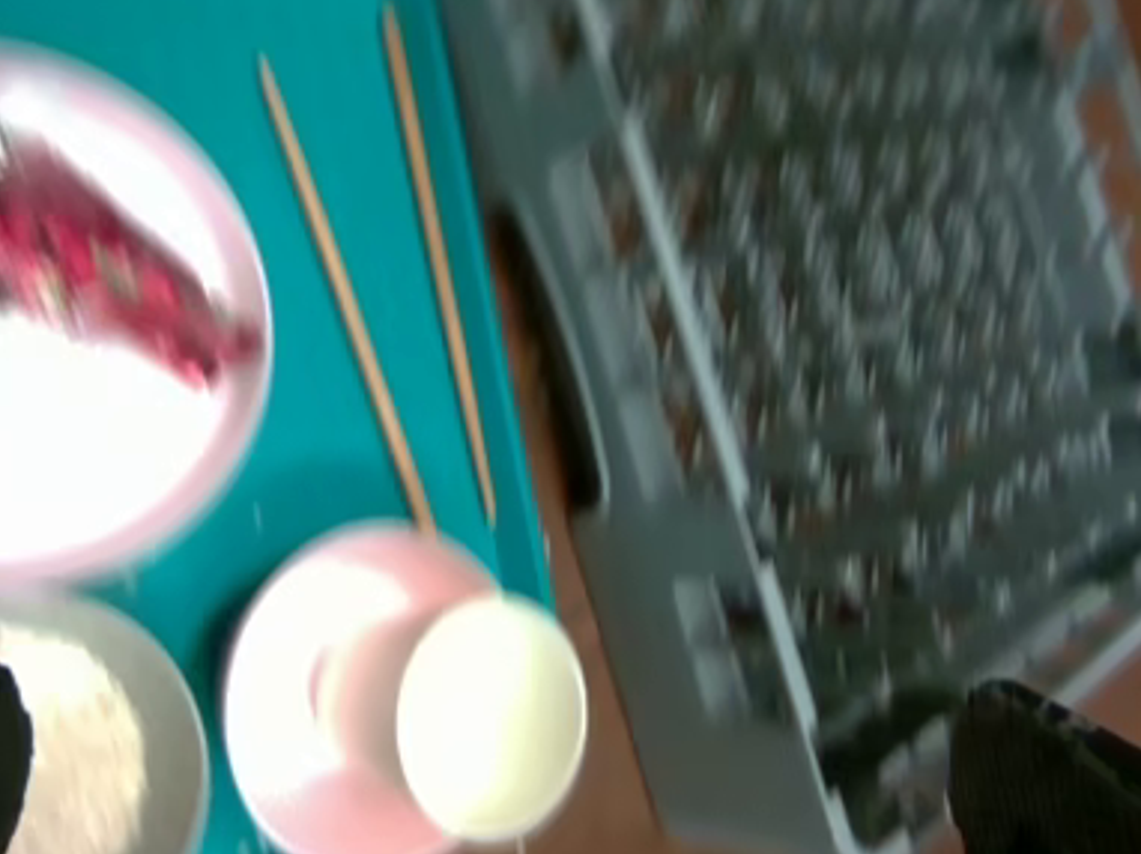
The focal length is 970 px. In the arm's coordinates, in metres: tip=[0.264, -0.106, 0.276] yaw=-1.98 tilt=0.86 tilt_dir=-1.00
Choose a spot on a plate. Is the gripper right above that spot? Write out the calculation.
Plate: pixel (16, 494)
Spot straight below the gripper: (35, 628)
Offset right in the image: about -0.010 m
Offset up in the image: about 0.045 m
Image right, in the arm's axes = (cos(yaw), sin(yaw)) = (cos(-1.98), sin(-1.98)) = (-0.398, -0.917)
Image up, in the arm's axes = (-sin(yaw), cos(yaw)) = (0.917, -0.398)
Move = offset right * image right + offset up * image up = -0.010 * (-0.398, -0.917) + 0.045 * (0.917, -0.398) = (0.045, -0.009) m
Goal = tip + move = (0.264, -0.106) + (0.045, -0.009) = (0.309, -0.115) m
Distance to move = sqrt(0.045^2 + (-0.009)^2) = 0.046 m
Lined up (within 0.02 m)? 0.046 >= 0.02, so no
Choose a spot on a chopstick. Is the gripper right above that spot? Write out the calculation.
Chopstick: pixel (273, 97)
Spot straight below the gripper: (35, 628)
Offset right in the image: about 0.072 m
Offset up in the image: about 0.220 m
Image right, in the arm's axes = (cos(yaw), sin(yaw)) = (cos(-1.98), sin(-1.98)) = (-0.398, -0.917)
Image up, in the arm's axes = (-sin(yaw), cos(yaw)) = (0.917, -0.398)
Move = offset right * image right + offset up * image up = 0.072 * (-0.398, -0.917) + 0.220 * (0.917, -0.398) = (0.173, -0.154) m
Goal = tip + move = (0.264, -0.106) + (0.173, -0.154) = (0.437, -0.260) m
Distance to move = sqrt(0.173^2 + (-0.154)^2) = 0.232 m
Lined up (within 0.02 m)? 0.232 >= 0.02, so no
